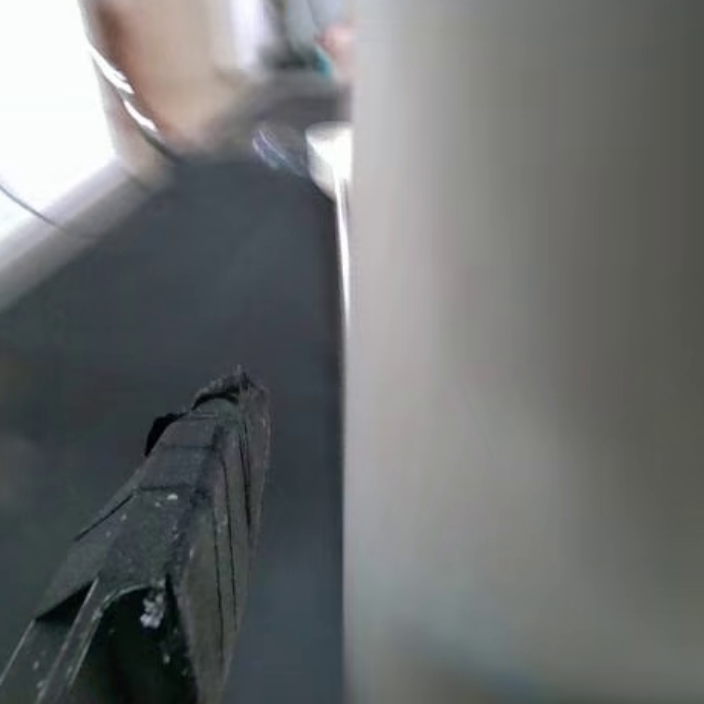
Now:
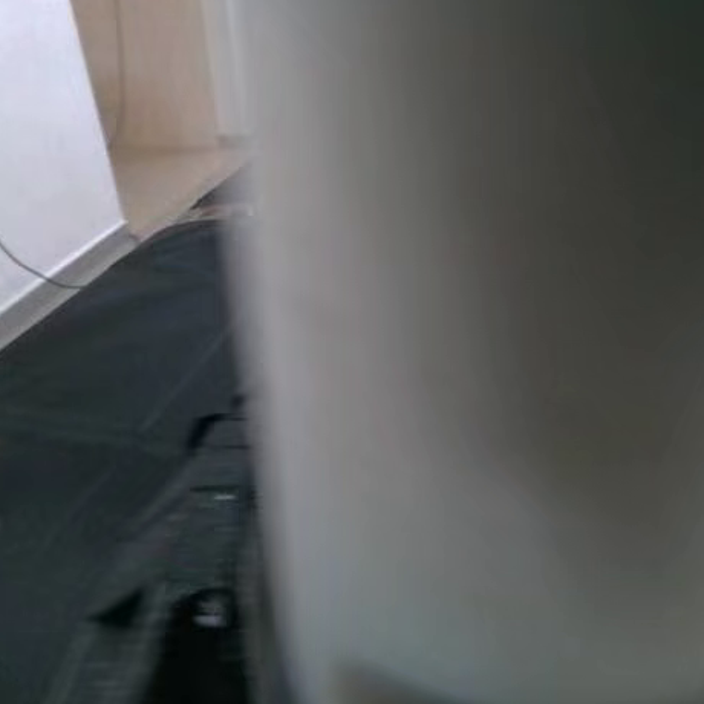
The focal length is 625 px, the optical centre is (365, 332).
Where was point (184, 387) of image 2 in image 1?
[211, 316]
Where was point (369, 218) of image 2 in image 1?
out of view
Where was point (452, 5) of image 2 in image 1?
out of view
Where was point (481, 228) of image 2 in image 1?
out of view
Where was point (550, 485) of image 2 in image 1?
out of view
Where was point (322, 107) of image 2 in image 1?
out of view
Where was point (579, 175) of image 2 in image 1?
out of view
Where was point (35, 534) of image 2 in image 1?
[71, 459]
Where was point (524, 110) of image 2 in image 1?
out of view
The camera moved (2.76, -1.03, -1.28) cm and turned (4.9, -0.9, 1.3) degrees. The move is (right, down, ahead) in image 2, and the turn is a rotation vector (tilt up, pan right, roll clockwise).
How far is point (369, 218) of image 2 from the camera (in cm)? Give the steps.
In image 1: out of view, so can't triangulate
Estimated depth ~ 5.2 cm
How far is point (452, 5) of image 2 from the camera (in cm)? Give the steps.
In image 1: out of view, so can't triangulate
Estimated depth ~ 4.7 cm
